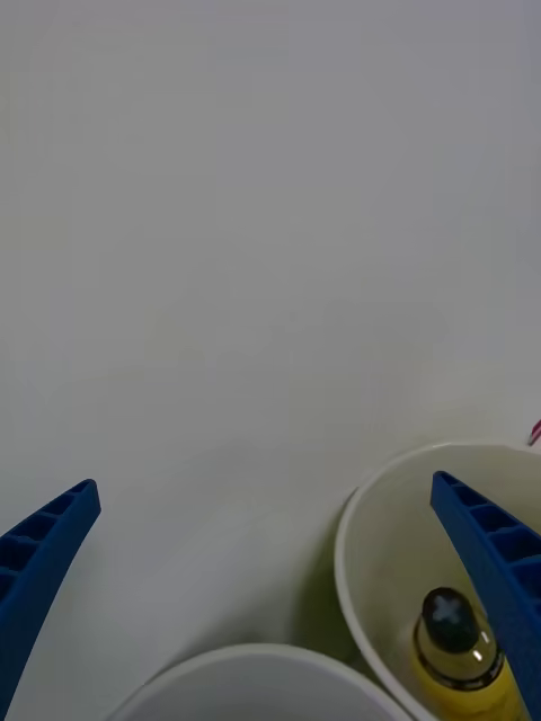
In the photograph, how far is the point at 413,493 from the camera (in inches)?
13.85

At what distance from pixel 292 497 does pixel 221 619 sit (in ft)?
0.276

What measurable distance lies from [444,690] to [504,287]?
0.991 ft

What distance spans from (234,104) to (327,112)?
5.8 centimetres

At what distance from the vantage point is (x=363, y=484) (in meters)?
0.328

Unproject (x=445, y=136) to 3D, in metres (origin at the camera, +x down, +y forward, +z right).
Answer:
(-0.150, 0.291, 0.117)

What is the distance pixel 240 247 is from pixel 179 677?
0.236m

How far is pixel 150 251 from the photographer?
18.9 centimetres

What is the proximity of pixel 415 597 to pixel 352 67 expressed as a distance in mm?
377

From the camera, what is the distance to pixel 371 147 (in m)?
0.255

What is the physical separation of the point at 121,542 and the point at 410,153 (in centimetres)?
27.6

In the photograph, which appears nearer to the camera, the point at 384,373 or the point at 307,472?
the point at 307,472

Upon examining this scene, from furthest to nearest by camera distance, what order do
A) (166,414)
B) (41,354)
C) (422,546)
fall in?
(422,546) → (166,414) → (41,354)

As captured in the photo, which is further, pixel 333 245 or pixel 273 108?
pixel 333 245

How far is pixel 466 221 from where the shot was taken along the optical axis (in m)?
0.325

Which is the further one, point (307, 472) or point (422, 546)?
point (422, 546)

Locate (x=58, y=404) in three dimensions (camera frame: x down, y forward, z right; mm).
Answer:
(17, 175, -84)

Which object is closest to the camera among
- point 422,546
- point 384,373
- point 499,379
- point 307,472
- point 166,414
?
point 166,414

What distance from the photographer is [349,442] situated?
0.988 ft

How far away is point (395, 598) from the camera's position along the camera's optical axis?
0.345 metres

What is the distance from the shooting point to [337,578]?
28.4cm

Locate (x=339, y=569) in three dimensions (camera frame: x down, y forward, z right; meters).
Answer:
(0.135, 0.287, 0.046)

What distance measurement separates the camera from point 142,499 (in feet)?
0.677
